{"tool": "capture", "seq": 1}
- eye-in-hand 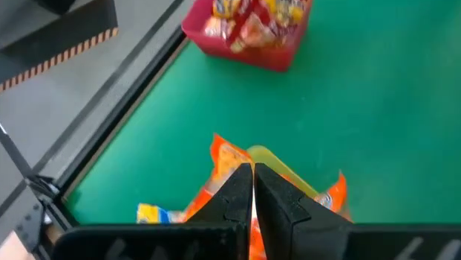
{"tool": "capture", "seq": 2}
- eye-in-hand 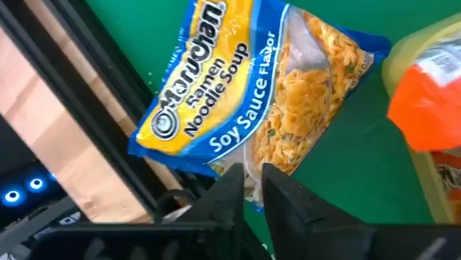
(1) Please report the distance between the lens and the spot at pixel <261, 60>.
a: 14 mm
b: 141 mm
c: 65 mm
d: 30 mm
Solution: b
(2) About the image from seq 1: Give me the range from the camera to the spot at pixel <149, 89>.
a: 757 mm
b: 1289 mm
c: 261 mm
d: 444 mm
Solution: d
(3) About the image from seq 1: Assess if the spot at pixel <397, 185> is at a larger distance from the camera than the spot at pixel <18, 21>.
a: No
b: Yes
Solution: a
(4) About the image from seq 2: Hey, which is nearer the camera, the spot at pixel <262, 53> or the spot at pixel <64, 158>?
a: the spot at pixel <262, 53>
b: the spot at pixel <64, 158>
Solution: a
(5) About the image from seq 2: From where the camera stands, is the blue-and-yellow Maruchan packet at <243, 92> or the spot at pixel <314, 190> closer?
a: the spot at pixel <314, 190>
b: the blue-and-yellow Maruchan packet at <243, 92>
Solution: b
